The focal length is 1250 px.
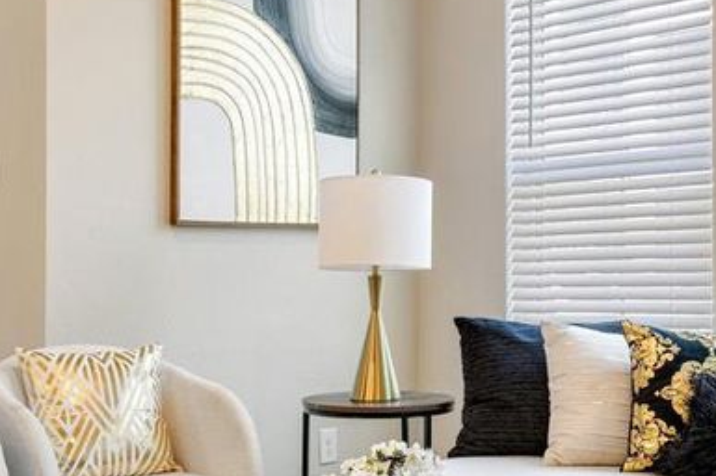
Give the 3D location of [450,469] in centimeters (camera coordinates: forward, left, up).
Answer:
(337, -25, -62)

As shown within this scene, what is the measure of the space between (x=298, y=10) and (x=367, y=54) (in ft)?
1.16

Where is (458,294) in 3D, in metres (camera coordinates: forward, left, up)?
(4.45, -0.36, -0.20)

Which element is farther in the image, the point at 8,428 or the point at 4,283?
the point at 4,283

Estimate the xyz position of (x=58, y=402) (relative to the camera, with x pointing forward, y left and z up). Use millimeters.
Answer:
(3356, 775, -429)

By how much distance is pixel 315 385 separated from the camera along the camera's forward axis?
14.2 feet

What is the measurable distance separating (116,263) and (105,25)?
720 mm

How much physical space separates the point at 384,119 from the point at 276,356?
0.95 m

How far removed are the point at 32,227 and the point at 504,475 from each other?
1587 millimetres

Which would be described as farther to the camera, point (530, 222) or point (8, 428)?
point (530, 222)

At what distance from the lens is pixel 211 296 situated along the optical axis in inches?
161

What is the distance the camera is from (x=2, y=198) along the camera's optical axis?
13.0ft

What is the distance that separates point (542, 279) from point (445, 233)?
49cm

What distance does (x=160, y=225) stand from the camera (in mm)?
3976

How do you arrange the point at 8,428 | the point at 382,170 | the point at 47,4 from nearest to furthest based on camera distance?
the point at 8,428 < the point at 47,4 < the point at 382,170

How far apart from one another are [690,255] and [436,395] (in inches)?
36.8

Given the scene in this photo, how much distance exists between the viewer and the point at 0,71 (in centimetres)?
398

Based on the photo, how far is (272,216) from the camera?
4.19 metres

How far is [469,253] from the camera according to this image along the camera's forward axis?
14.5 feet

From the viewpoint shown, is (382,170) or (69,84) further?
(382,170)

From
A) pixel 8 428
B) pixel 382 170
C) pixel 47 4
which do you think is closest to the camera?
pixel 8 428

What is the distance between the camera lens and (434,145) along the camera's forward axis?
456 cm

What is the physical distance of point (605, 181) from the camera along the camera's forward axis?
13.0 feet
